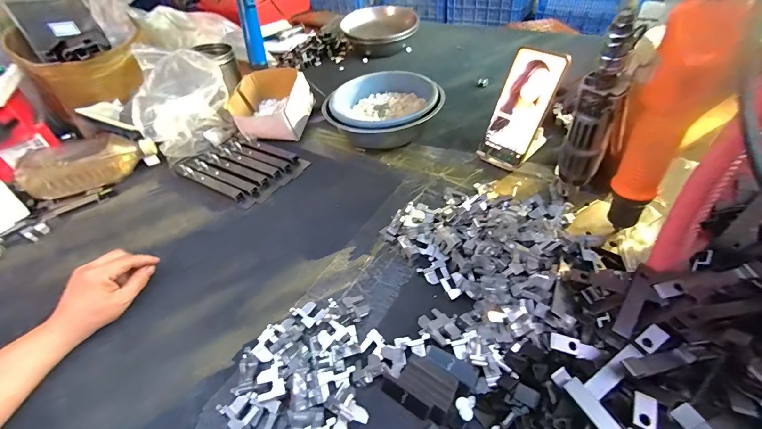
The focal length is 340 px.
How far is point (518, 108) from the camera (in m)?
0.508
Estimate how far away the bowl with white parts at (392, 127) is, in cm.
66.1
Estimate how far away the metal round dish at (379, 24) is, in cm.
91.9
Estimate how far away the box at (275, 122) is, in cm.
69.9
